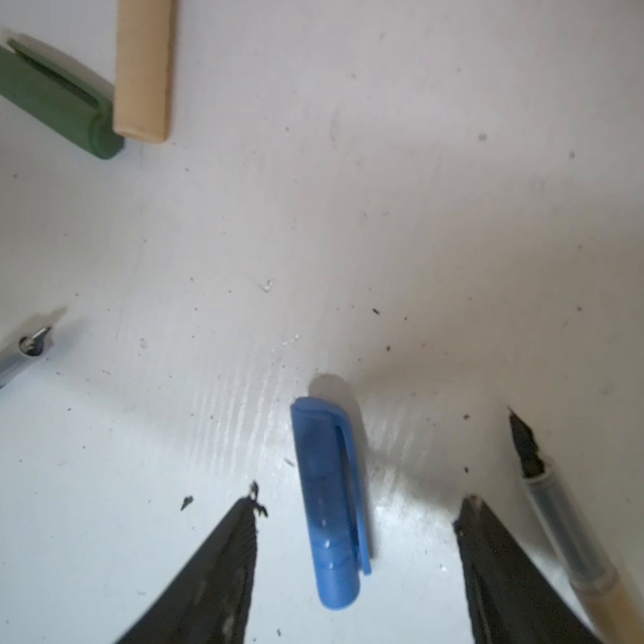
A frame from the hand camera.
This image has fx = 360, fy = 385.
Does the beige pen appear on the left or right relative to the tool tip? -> Right.
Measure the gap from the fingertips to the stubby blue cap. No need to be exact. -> 14mm.
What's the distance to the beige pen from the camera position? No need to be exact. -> 90mm.
